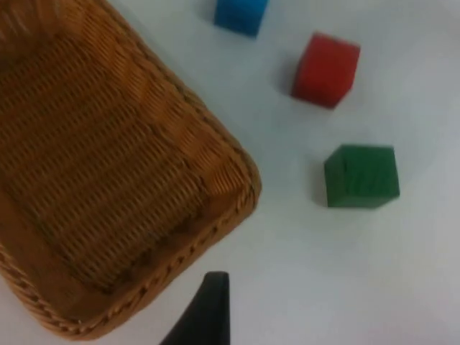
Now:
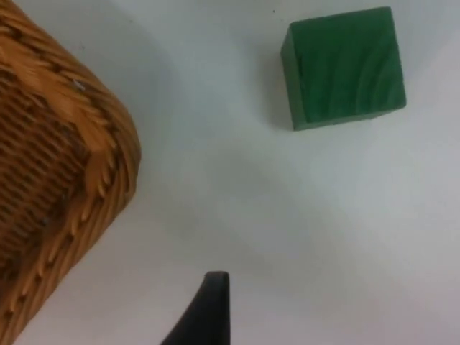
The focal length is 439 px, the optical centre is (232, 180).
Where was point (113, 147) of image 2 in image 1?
[250, 183]
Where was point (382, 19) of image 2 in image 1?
[388, 153]
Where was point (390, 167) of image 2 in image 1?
[383, 241]
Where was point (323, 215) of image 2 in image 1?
[341, 264]
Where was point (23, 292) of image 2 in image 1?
[181, 256]
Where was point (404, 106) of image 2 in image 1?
[398, 197]
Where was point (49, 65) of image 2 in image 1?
[221, 137]
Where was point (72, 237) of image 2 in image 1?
[217, 229]
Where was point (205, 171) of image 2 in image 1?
[271, 223]
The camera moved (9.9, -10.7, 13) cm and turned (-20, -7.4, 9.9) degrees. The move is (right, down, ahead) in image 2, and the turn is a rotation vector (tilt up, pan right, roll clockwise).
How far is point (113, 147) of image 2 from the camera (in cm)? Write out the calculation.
Same point in image 1: (250, 183)
Lens distortion: small
Without the rotation = (250, 183) rotated by (20, 7.4, -9.9) degrees = (297, 14)
Disparity in x = 297 - 113 = 184 px
Pixels from centre = 297 - 232 = 65 px
Depth = (focal length * move right - pixels from centre * move ahead) / disparity = (439 * 9.9 - 65 * 13) / 184 = (4346.1 - 845) / 184 = 3501.1 / 184 = 19.0 cm
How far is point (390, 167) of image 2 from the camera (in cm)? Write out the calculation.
Same point in image 1: (383, 241)
Lens distortion: small
Without the rotation = (383, 241) rotated by (20, 7.4, -9.9) degrees = (450, 51)
Disparity in y = 51 - 167 = -116 px
Pixels from centre = 51 - 180 = -129 px
Depth = (focal length * move down - pixels from centre * move ahead) / disparity = (439 * (-10.7) - (-129) * 13) / (-116) = (-4697.3 - (-1677)) / (-116) = -3020.3 / (-116) = 26.0 cm
